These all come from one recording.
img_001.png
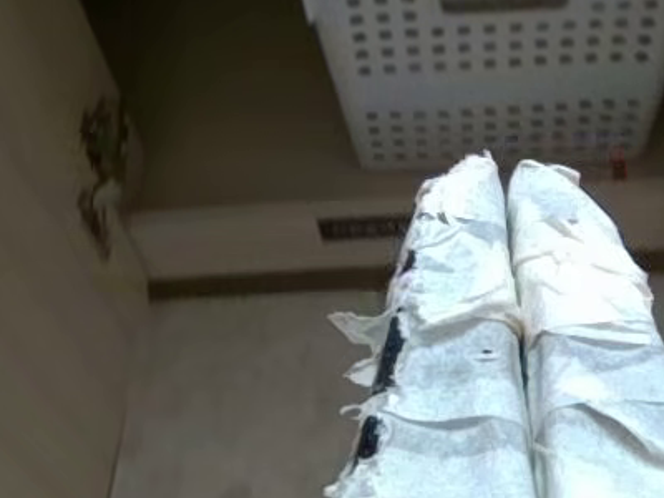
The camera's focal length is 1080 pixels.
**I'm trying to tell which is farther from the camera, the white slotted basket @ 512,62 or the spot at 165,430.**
Looks like the spot at 165,430.

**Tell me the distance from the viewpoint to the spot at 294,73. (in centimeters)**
It's 87.0 centimeters away.

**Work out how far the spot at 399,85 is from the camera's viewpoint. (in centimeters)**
Depth: 71.4 centimeters.

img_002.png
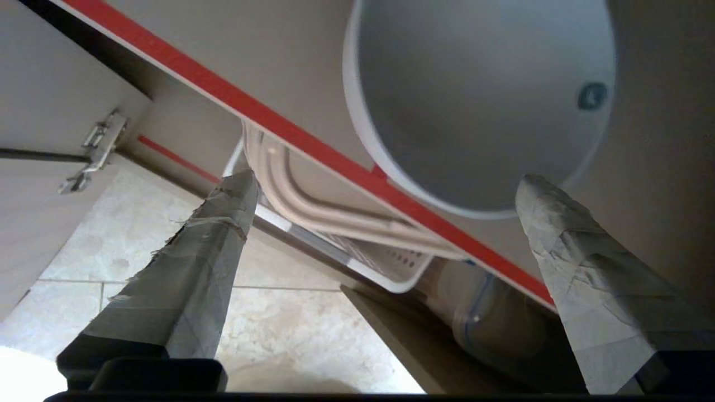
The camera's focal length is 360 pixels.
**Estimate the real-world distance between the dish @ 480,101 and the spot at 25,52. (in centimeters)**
Somewhere around 29.7 centimeters.

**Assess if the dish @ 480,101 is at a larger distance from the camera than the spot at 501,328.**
no

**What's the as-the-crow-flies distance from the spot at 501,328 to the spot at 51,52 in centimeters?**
Somewhere around 53.9 centimeters.

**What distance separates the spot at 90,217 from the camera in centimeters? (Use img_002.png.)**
About 56.9 centimeters.

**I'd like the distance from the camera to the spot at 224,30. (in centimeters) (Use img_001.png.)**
Around 91.0 centimeters.

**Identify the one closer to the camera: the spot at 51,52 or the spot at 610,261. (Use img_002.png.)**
It looks like the spot at 610,261 is nearer.

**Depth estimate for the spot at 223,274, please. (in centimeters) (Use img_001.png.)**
80.7 centimeters from the camera.

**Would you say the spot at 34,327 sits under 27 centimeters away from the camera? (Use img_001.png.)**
no

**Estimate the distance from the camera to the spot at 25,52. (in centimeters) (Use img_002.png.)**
Somewhere near 24.4 centimeters.

